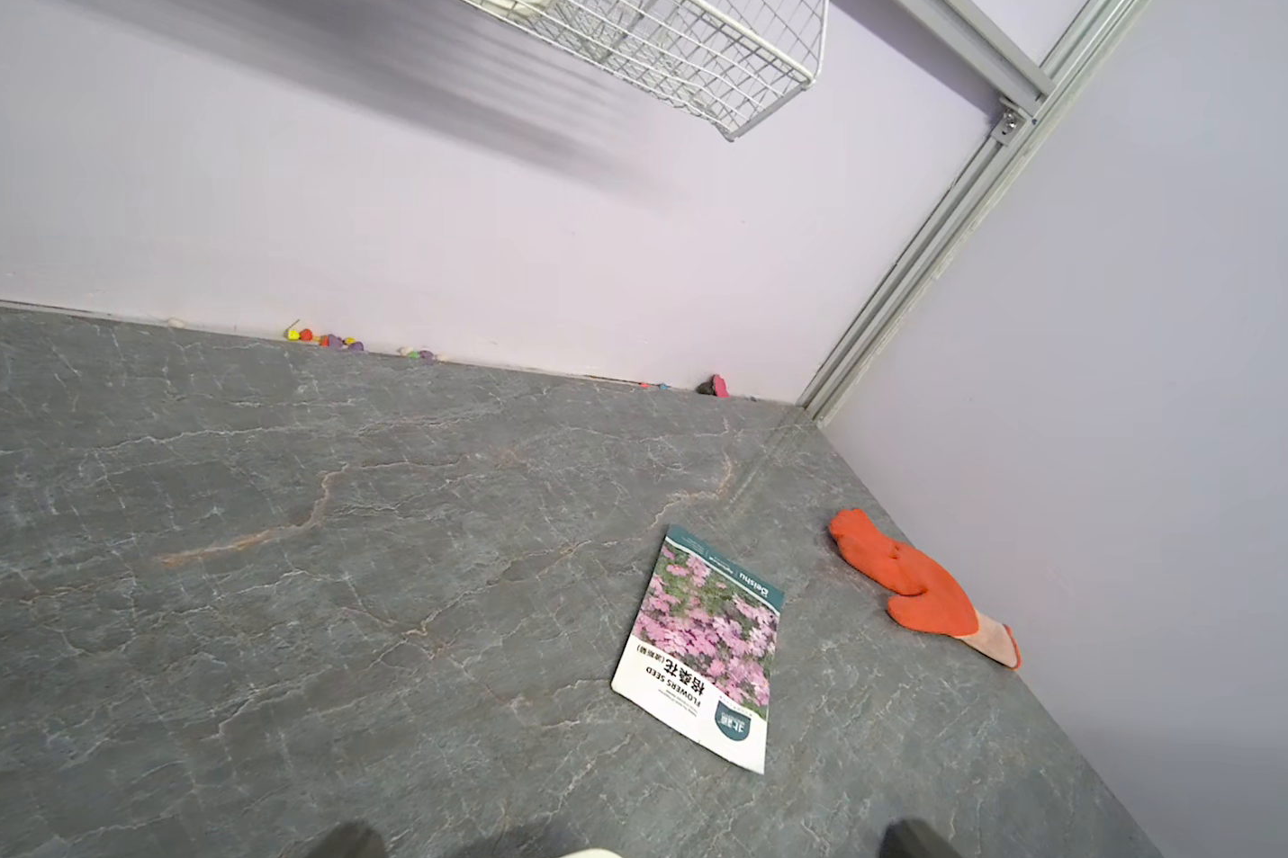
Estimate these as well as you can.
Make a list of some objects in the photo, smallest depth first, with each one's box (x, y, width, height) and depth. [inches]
flower seed packet: [611, 526, 173, 247], 16.7 in
orange glove: [829, 509, 192, 160], 23.9 in

